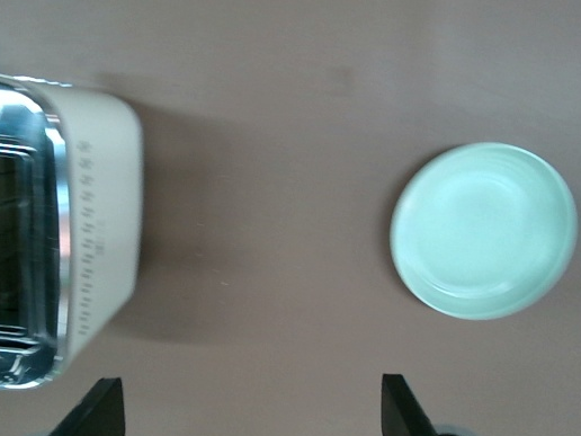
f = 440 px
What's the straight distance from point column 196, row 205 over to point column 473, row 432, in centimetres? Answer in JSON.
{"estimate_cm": 45.6}
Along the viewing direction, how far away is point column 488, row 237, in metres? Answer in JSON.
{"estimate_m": 0.500}
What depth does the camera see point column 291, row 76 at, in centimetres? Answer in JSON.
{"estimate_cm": 46.8}
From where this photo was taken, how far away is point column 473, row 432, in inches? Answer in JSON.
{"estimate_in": 22.2}
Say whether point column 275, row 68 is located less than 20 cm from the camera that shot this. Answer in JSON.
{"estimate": false}
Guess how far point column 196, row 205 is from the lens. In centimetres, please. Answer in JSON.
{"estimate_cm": 49.8}
